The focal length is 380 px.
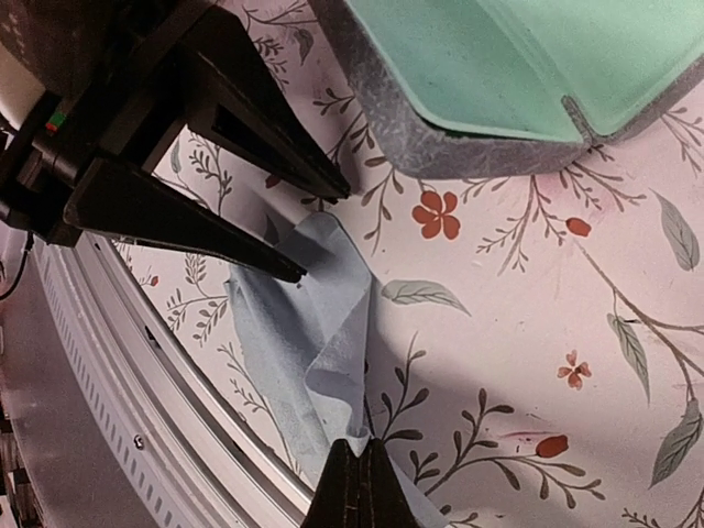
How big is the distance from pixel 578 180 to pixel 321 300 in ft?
0.332

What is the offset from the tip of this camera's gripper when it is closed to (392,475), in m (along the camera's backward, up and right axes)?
(0.021, 0.006, 0.007)

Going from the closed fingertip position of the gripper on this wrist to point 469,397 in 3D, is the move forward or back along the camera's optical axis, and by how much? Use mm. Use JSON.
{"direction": "forward", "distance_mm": 20}

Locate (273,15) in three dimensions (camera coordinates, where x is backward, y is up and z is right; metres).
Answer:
(-0.186, 0.145, -0.047)

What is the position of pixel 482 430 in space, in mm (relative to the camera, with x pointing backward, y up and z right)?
(-110, -55, 42)

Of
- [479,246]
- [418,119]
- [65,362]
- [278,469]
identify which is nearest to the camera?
[418,119]

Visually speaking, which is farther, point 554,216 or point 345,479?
point 554,216

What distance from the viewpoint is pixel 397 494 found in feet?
0.215

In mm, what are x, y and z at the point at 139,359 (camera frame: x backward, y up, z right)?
(-206, -62, -136)

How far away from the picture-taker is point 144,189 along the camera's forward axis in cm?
9.0

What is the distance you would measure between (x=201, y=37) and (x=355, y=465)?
12.5cm

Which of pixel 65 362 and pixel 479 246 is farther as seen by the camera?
pixel 65 362

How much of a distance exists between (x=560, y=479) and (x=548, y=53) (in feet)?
0.460

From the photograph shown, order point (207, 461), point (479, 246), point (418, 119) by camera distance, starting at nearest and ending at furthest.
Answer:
point (418, 119) < point (479, 246) < point (207, 461)

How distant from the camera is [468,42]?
12.0cm

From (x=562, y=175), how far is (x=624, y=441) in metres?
0.088

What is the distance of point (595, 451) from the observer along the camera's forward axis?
0.297 ft

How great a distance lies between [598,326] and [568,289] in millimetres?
15

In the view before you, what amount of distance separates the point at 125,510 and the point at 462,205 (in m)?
0.308

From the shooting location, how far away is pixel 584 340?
0.098 m

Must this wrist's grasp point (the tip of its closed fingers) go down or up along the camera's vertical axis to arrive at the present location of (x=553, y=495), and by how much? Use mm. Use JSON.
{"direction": "down", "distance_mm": 24}

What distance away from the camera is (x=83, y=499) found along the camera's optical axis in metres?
0.250

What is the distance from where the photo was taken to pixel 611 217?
0.098m

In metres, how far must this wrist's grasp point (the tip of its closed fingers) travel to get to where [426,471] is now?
0.040

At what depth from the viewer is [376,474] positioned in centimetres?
7.3

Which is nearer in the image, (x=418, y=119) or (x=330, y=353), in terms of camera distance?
(x=418, y=119)

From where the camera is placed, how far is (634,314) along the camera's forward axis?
0.091m
